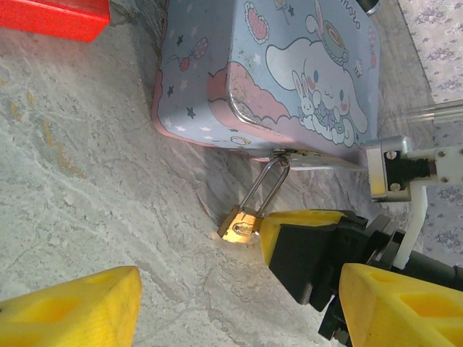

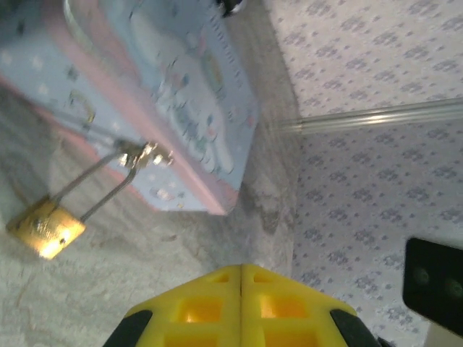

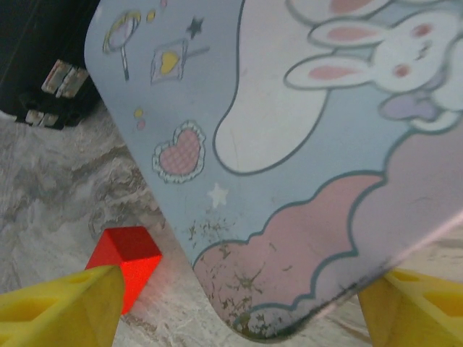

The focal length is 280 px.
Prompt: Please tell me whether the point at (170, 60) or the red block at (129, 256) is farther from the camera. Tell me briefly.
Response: Farther: the red block at (129, 256)

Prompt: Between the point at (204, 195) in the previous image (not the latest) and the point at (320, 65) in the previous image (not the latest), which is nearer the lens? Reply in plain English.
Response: Closer: the point at (204, 195) in the previous image (not the latest)

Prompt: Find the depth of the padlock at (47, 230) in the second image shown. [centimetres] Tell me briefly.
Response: 15.2 cm from the camera.

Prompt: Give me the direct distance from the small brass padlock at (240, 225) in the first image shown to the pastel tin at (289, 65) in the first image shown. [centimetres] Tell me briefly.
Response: 11.2 cm or so.

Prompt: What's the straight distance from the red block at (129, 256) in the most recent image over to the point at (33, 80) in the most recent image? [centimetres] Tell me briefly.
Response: That's roughly 14.8 cm.

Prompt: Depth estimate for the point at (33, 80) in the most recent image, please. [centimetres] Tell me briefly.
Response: Looks like 20.3 cm.

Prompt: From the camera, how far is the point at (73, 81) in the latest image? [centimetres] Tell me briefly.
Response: It's about 21.7 cm away.

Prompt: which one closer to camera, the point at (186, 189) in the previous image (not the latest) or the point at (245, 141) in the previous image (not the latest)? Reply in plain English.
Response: The point at (186, 189) in the previous image (not the latest), I think.

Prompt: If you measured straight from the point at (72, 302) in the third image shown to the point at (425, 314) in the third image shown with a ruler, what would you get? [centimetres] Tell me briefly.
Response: ~8.1 cm

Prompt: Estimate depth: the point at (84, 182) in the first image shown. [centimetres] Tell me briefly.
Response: Close to 15.1 cm.

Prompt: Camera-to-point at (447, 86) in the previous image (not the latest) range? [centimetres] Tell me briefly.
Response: Around 72.6 cm.

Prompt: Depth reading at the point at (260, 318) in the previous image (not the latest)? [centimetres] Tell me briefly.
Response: I'd estimate 6.0 cm.

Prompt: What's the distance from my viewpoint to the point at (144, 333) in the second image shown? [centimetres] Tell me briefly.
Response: Close to 5.5 cm.

